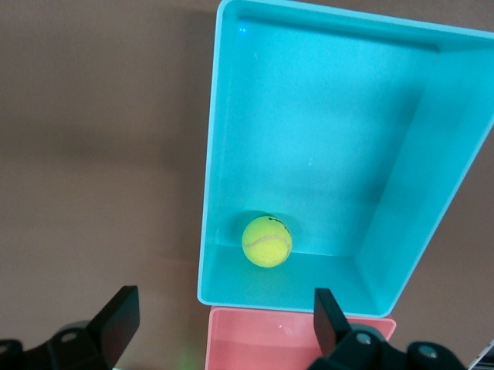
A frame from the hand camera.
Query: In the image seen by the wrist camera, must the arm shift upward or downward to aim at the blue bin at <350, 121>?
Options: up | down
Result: up
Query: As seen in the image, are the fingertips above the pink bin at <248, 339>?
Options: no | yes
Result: yes
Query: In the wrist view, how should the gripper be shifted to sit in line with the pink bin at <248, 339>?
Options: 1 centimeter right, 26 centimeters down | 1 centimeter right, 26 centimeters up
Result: 1 centimeter right, 26 centimeters down
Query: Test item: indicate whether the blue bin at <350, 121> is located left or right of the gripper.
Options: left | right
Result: right
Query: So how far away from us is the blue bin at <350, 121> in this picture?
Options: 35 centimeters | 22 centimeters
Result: 35 centimeters
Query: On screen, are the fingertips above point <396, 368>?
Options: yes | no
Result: yes
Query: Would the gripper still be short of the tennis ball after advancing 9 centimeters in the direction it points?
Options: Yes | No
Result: Yes
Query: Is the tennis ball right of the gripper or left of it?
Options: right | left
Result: right
